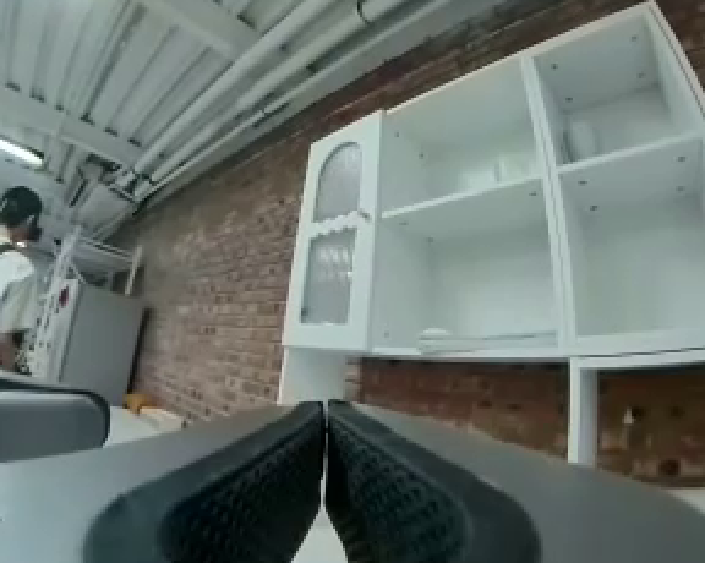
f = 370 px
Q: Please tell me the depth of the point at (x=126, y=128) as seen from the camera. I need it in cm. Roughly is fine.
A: Somewhere near 273cm.
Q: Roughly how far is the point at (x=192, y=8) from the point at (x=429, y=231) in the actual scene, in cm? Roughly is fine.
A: Around 163cm.
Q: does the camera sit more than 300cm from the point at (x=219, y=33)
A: no
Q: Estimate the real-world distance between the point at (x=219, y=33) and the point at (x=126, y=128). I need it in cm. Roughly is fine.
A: Estimated: 179cm.
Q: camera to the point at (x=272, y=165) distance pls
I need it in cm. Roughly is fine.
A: 193cm or so.
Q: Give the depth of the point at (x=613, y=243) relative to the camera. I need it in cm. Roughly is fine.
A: It's about 73cm away.
